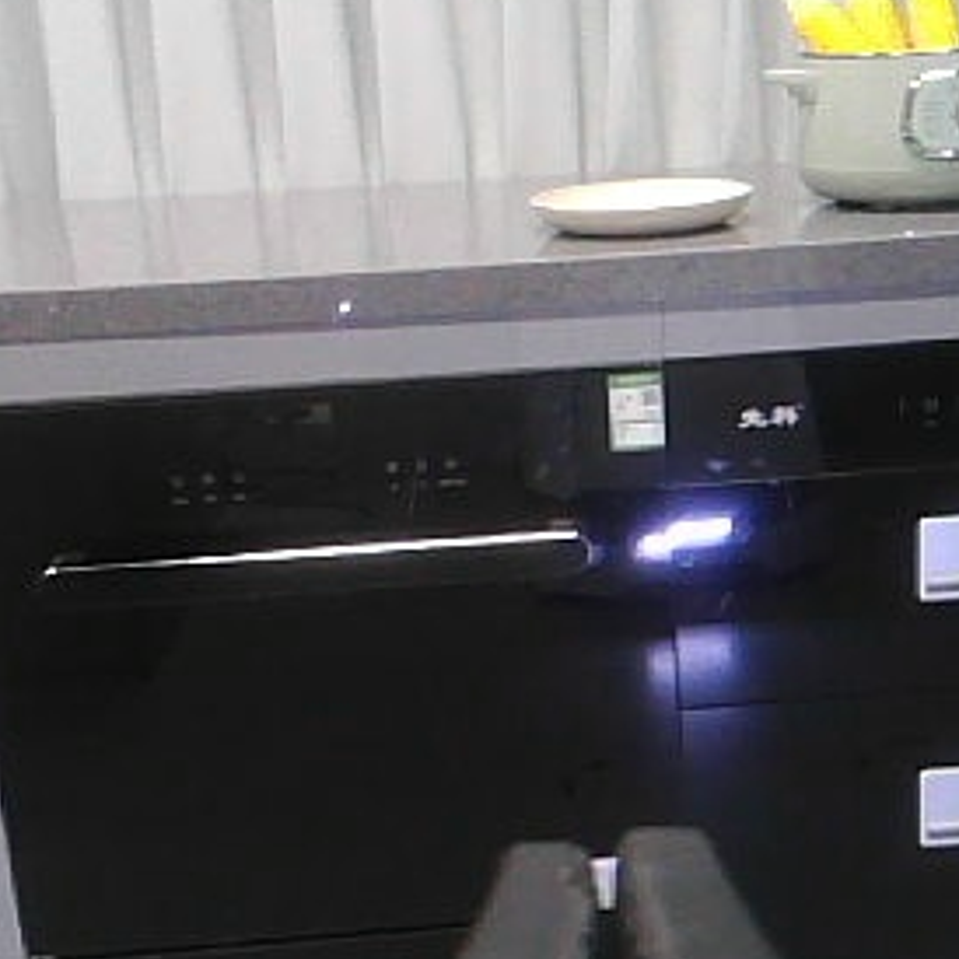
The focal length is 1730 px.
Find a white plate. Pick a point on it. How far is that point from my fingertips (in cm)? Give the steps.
Where the fingertips would meet: pixel (595, 954), depth ≈ 12.0 cm
White plate: pixel (642, 204), depth ≈ 156.0 cm
Forward = object depth − fingertip depth = 156.0 − 12.0 = 144.0 cm
Right of the fingertips ≈ 4.5 cm
Down from the fingertips ≈ -31.6 cm
Distance = √(forward² + right² + down²) = √(144.0² + 4.5² + (-31.6)²) = 147.5 cm
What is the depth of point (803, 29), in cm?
157.0
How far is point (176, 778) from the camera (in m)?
1.49
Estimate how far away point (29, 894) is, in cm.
150.9
